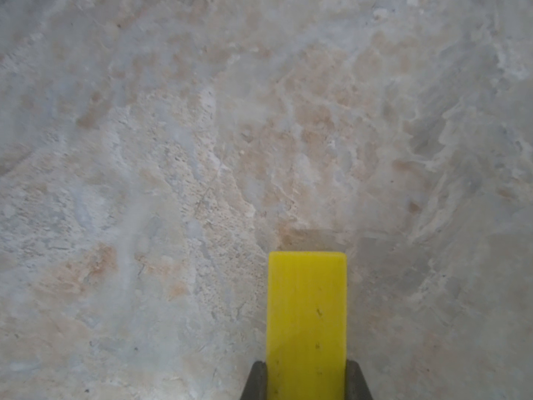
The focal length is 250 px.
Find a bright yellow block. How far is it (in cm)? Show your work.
Location: (305, 362)
Opposite edges: (266, 346), (346, 346)
Apparent size = 346 − 266 = 80 px
True size ≈ 2.7 cm
Distance = focal length × true size / apparent size = 250 × 2.7 / 80 = 8.4 cm
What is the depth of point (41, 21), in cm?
11.8
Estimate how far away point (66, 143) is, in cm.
11.3
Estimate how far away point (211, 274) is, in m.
0.108
